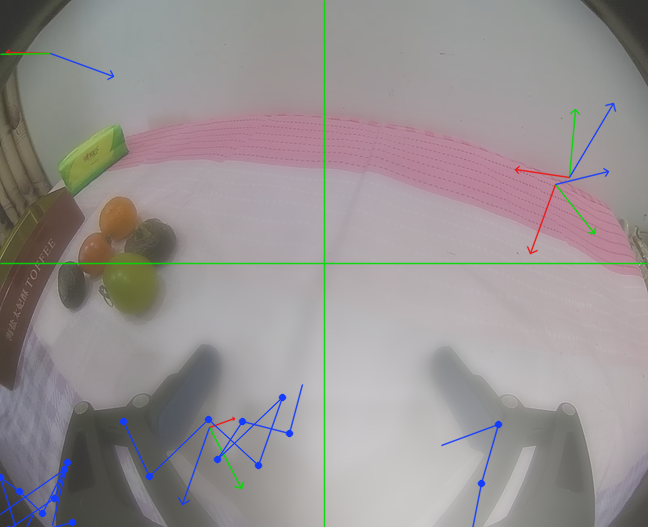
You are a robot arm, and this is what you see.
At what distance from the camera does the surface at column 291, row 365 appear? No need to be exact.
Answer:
It's 0.11 m away.
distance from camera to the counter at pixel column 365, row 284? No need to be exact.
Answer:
The depth is 0.14 m.
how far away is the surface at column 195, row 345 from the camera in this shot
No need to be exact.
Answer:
Around 0.11 m.
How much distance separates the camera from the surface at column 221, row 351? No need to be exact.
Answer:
The camera is 0.11 m from the surface at column 221, row 351.
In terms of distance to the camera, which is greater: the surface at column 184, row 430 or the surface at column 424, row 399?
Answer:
The surface at column 424, row 399 is further away.
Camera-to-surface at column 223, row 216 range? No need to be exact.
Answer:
Around 0.17 m.
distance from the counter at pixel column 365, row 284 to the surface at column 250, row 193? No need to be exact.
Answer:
Estimated: 0.12 m.
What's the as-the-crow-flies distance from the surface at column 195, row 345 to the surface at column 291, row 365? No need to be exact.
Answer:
About 0.05 m.
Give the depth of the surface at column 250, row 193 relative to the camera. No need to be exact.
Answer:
About 0.19 m from the camera.
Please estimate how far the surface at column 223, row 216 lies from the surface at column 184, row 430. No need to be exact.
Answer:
Estimated: 0.15 m.
